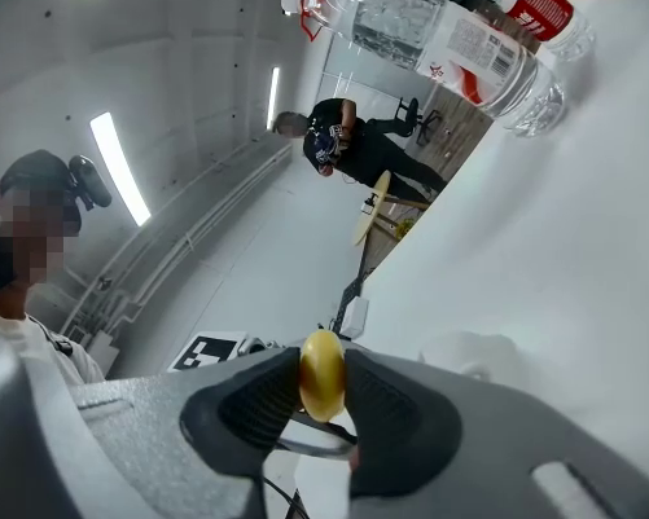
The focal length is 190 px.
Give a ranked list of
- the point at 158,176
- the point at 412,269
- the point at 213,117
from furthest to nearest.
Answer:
the point at 213,117 > the point at 158,176 > the point at 412,269

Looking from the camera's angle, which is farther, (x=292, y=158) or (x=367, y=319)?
(x=292, y=158)

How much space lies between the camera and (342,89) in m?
3.454

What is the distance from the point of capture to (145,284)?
74.72 inches

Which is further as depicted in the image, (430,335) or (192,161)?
(192,161)

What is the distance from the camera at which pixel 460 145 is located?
1.591 metres

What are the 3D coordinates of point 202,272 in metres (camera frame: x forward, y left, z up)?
(2.775, 1.921, -0.212)

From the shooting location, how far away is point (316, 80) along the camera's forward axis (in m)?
3.413

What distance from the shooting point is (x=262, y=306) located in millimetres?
2778

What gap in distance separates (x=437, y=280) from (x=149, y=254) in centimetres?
362.5

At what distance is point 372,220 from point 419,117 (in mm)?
2807

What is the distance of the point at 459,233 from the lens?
0.245 meters

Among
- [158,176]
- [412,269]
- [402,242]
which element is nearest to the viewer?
[412,269]

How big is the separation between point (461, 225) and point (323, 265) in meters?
3.201

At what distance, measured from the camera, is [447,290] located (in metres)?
0.230

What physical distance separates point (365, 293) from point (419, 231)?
24.3cm

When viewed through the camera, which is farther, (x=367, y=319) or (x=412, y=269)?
(x=367, y=319)

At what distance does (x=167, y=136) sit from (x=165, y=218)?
130.9 centimetres

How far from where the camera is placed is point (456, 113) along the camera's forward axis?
5.985 feet

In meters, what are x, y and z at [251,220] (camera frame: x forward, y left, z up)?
(3.558, 1.391, 0.745)

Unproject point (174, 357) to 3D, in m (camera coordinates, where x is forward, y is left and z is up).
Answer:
(2.050, 1.985, -1.322)

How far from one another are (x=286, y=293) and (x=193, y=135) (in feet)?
10.295

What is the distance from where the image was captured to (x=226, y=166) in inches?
147.67
